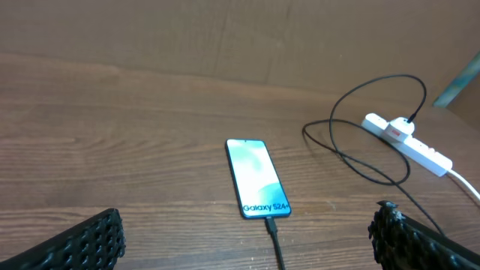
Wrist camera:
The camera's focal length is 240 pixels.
Teleop check — nudging the hand 54 centimeters forward, would it still be short of the phone @ x=260, y=193? Answer in JSON. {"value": false}
What direction, left or right, puts the gripper in line with the phone @ x=260, y=193? Answer in JSON. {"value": "right"}
